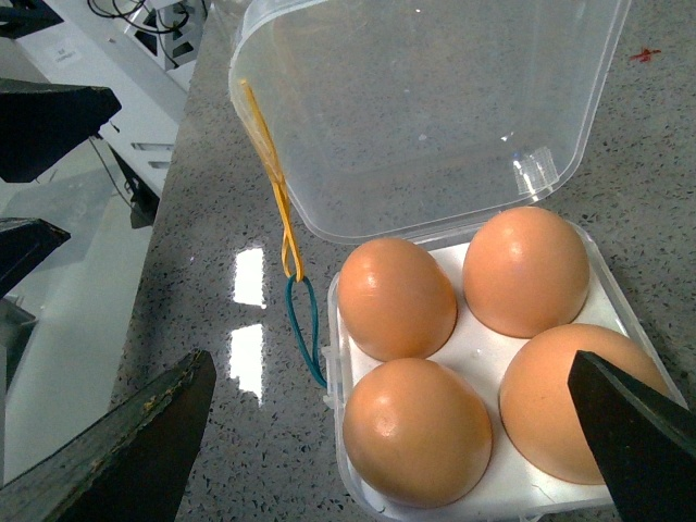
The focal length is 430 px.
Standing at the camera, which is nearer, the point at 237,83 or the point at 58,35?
the point at 237,83

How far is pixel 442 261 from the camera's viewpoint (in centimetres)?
16.9

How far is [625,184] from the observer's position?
8.32 inches

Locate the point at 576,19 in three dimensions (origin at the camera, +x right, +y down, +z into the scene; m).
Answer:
(0.060, -0.065, 0.112)

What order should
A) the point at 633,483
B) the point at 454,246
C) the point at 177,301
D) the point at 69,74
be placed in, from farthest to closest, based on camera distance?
the point at 69,74
the point at 177,301
the point at 454,246
the point at 633,483

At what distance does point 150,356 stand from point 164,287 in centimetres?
4.4

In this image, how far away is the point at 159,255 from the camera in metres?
0.269

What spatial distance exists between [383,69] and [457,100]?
0.030 m

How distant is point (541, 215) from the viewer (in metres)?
0.141

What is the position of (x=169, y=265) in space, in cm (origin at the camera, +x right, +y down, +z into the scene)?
(-10.8, 0.0, 26.0)

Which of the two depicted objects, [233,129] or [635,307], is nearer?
[635,307]

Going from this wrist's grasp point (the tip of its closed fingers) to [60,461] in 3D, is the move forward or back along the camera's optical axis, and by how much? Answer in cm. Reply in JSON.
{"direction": "back", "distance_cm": 3.7}

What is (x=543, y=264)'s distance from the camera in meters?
0.135

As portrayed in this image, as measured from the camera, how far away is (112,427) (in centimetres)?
7.0

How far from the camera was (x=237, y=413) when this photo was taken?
19.1 cm

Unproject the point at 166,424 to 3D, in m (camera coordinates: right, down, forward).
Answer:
(-0.033, 0.029, 0.078)

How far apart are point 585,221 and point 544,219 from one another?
82 millimetres

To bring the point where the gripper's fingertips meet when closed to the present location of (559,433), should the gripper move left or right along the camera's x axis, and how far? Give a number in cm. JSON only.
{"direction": "right", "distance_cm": 4.6}

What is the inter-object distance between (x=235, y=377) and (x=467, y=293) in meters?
0.115

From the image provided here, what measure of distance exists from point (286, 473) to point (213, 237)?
0.148m

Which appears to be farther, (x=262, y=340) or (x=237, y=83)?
(x=262, y=340)

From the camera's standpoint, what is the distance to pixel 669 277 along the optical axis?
0.582ft

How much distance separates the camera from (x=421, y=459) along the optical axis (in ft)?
0.368

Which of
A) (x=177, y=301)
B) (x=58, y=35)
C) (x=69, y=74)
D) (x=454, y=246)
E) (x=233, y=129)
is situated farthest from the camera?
(x=69, y=74)

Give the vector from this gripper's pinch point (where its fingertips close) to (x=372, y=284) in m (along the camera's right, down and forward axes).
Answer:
(0.000, -0.017, 0.042)

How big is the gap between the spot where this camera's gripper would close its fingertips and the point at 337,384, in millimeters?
55
